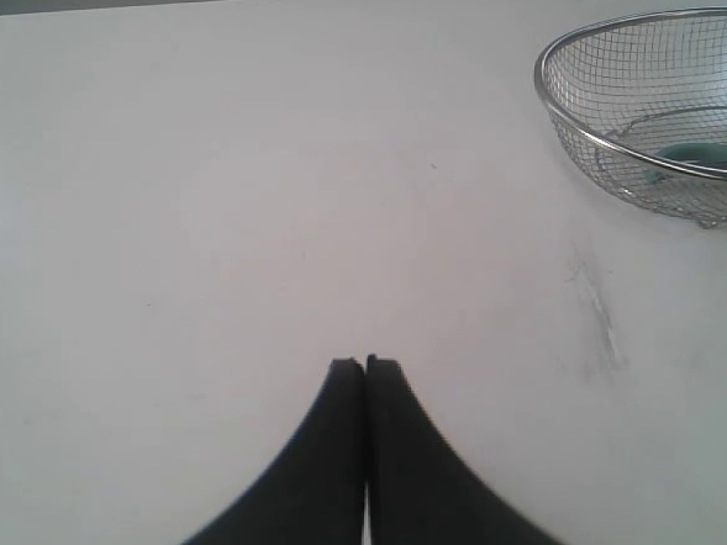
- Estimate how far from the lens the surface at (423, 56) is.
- 54.5 centimetres
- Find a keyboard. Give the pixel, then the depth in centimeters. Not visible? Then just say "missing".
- missing
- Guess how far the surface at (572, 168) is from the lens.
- 41.6 centimetres
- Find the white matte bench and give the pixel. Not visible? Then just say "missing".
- (211, 158)
